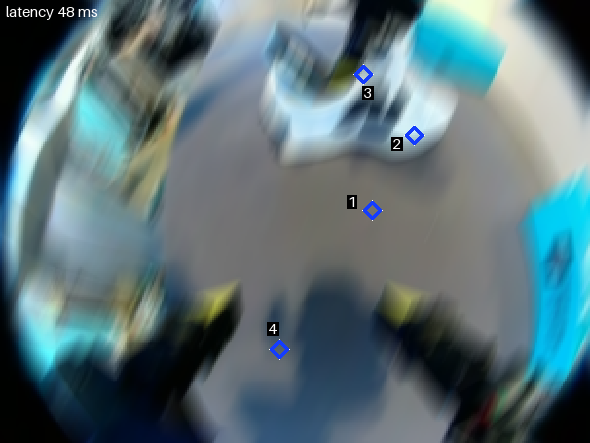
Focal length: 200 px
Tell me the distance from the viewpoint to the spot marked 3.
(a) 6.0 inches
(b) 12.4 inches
a
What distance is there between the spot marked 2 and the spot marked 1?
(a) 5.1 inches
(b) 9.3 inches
a
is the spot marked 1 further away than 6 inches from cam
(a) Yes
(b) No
a
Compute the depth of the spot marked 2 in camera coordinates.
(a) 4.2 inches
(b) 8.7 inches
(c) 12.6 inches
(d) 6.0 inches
b
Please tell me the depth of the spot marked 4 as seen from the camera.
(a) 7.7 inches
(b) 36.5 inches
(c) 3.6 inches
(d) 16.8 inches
a
